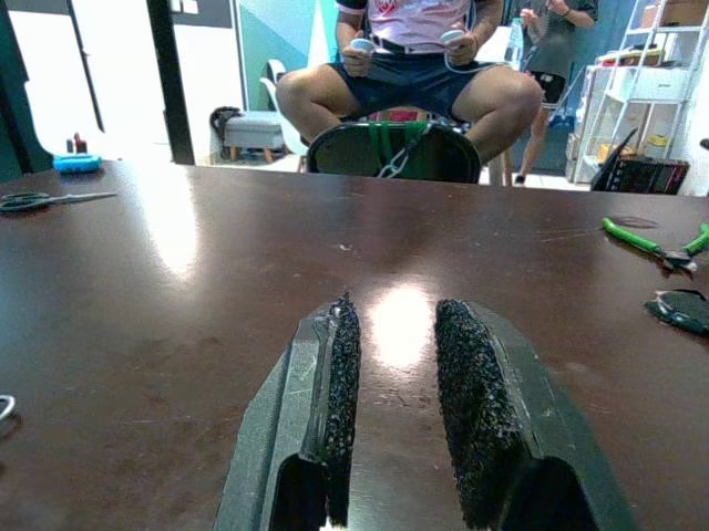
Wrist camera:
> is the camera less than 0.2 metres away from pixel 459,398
Yep
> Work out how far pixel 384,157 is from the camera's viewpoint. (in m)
1.03 metres
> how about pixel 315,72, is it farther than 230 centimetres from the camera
Nope
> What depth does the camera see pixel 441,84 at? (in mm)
1267 millimetres
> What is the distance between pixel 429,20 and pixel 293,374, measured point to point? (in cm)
140 centimetres
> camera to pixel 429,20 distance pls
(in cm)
127 centimetres
